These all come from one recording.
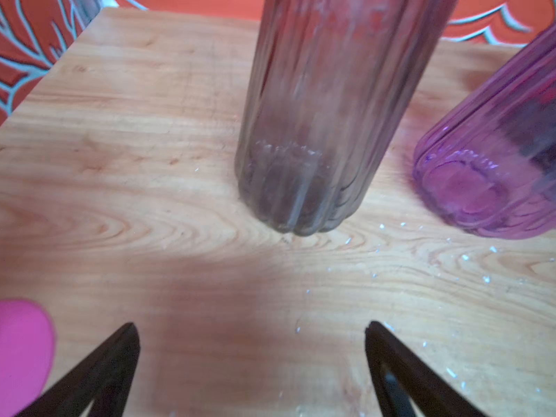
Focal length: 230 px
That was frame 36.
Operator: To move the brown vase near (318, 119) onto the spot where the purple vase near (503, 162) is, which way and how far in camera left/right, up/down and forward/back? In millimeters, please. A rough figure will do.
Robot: 135 mm right, then 10 mm down, then 50 mm forward
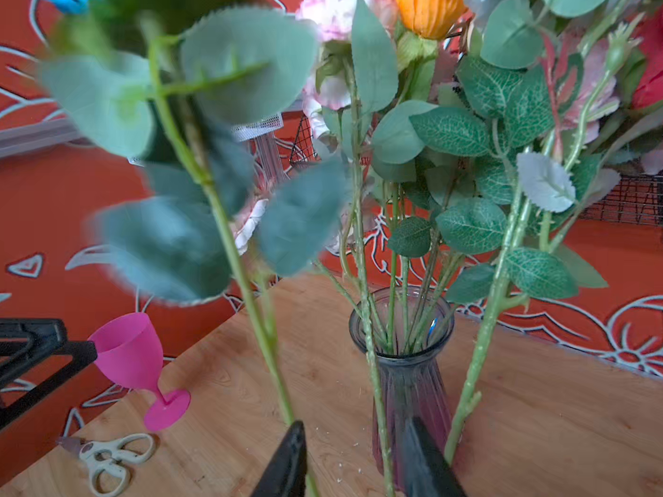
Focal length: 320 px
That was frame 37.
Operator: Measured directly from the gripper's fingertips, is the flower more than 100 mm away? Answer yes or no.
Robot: Yes
